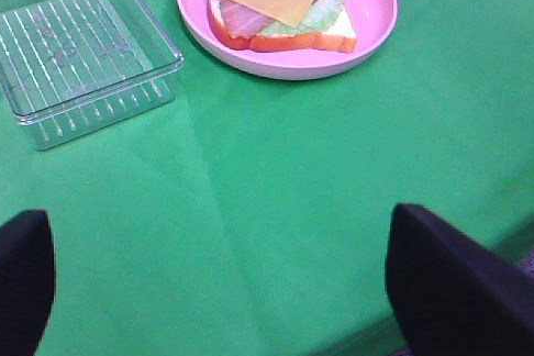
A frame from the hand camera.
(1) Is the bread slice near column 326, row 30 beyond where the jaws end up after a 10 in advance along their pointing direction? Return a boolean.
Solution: True
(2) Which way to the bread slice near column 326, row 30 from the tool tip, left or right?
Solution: My answer: right.
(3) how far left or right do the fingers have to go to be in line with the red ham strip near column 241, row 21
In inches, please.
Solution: Probably 1.0 in to the right.
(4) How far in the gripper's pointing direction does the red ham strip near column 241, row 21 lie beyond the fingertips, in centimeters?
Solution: The red ham strip near column 241, row 21 is 38.7 cm ahead.
